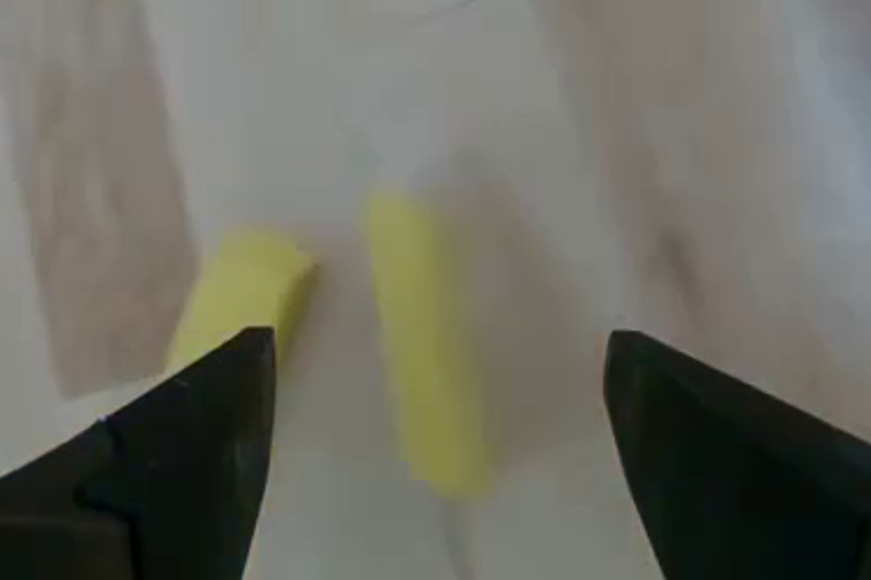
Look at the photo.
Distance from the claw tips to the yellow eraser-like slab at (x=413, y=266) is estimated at 1.8 inches.
